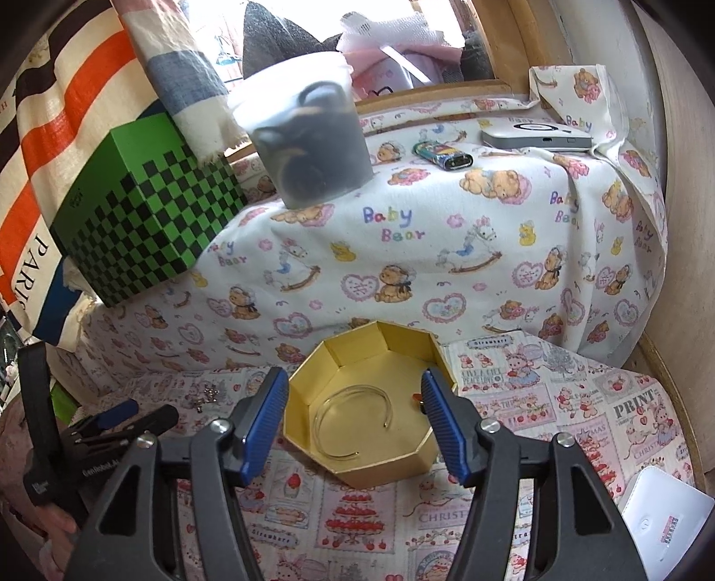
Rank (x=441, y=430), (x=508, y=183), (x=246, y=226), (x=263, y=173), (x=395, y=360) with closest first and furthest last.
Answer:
(x=441, y=430) → (x=508, y=183) → (x=246, y=226) → (x=395, y=360) → (x=263, y=173)

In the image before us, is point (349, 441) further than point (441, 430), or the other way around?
point (349, 441)

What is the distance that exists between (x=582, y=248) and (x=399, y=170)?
151 mm

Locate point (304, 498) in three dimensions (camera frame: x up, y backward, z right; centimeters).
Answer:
(-14.3, -15.9, -3.7)

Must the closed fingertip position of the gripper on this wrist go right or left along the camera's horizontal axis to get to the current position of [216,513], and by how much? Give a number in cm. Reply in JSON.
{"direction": "left", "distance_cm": 3.2}

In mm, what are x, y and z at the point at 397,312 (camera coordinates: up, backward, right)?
(-9, -222, 34)

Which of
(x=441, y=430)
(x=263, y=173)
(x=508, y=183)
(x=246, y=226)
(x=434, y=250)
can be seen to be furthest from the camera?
(x=263, y=173)

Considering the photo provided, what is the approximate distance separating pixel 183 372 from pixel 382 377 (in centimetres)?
27.7

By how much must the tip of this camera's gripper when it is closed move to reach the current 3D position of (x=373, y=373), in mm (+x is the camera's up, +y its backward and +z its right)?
(-25, -102, 14)

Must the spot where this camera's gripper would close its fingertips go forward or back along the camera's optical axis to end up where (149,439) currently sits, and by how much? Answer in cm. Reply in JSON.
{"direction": "back", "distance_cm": 6.8}

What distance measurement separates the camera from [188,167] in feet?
0.608

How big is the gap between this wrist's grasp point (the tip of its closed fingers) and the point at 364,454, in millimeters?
87

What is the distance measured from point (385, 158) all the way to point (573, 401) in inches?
10.63

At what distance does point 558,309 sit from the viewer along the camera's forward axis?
0.203 meters

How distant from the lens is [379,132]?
8.95 inches

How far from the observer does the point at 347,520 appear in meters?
0.139

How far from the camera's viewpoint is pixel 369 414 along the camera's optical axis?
20.1 centimetres

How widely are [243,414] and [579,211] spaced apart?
0.225m

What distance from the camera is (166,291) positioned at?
22.7 cm

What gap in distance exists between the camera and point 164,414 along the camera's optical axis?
0.164 m

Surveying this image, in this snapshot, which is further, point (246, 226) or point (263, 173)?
point (263, 173)

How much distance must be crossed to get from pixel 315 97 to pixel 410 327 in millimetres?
178

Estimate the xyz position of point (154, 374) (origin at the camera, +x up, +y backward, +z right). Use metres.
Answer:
(-0.116, -0.336, -0.319)

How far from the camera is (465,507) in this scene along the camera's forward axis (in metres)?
0.122

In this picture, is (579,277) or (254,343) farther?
(254,343)

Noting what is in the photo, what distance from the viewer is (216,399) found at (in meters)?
0.263

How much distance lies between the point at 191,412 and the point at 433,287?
290 mm
